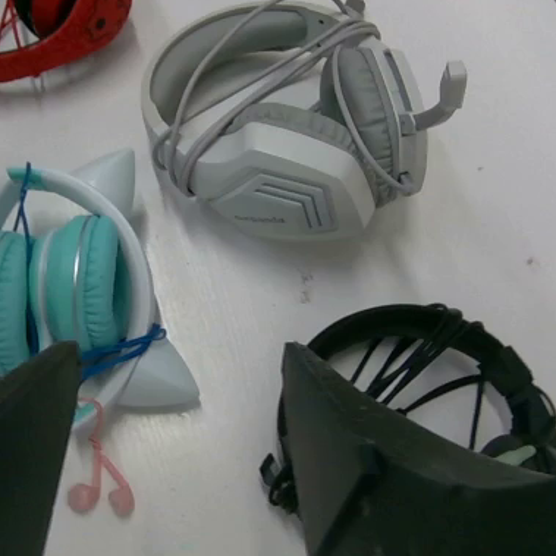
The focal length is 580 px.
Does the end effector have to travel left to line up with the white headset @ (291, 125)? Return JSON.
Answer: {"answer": false}
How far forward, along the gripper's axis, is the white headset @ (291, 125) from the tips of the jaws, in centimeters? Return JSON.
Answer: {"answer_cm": 20.8}
